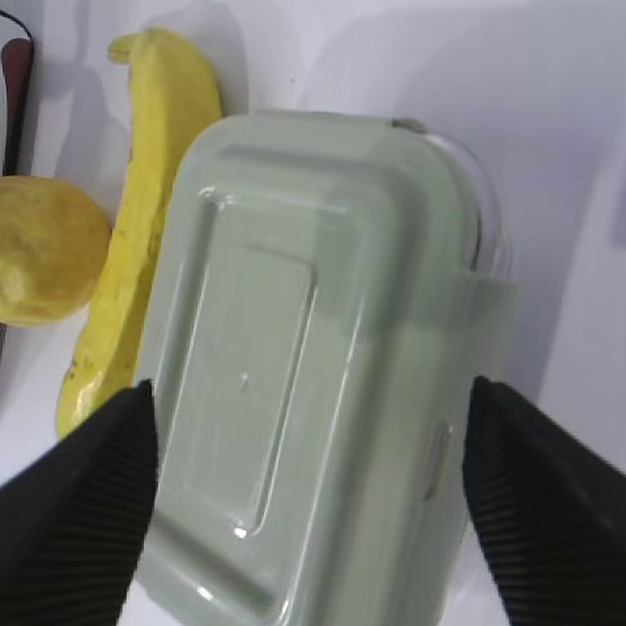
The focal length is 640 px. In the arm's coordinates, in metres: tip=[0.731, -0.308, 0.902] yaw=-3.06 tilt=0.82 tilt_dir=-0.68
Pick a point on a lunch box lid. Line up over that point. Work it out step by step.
Lunch box lid: at (311, 353)
Where the gripper would land: (391, 411)
Offset right in the image ≈ -0.021 m
Offset up in the image ≈ 0.013 m
Image right, in the arm's axes = (cos(yaw), sin(yaw)) = (cos(-3.06), sin(-3.06)) = (-0.997, -0.082)
Image up, in the arm's axes = (-sin(yaw), cos(yaw)) = (0.082, -0.997)
Move = offset right · image right + offset up · image up = -0.021 · (-0.997, -0.082) + 0.013 · (0.082, -0.997) = (0.022, -0.011) m
New position = tip + move = (0.731, -0.308) + (0.022, -0.011) = (0.753, -0.319) m
Distance to move = √(0.022² + (-0.011)²) = 0.025 m
Lined up already (within 0.02 m)? 0.025 ≥ 0.02, so no
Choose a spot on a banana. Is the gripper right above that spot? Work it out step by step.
Banana: at (135, 248)
Where the gripper would land: (391, 411)
Offset right in the image ≈ -0.124 m
Offset up in the image ≈ 0.053 m
Image right, in the arm's axes = (cos(yaw), sin(yaw)) = (cos(-3.06), sin(-3.06)) = (-0.997, -0.082)
Image up, in the arm's axes = (-sin(yaw), cos(yaw)) = (0.082, -0.997)
Move = offset right · image right + offset up · image up = -0.124 · (-0.997, -0.082) + 0.053 · (0.082, -0.997) = (0.128, -0.043) m
New position = tip + move = (0.731, -0.308) + (0.128, -0.043) = (0.859, -0.351) m
Distance to move = √(0.128² + (-0.043)²) = 0.135 m
Lined up (within 0.02 m)? 0.135 ≥ 0.02, so no
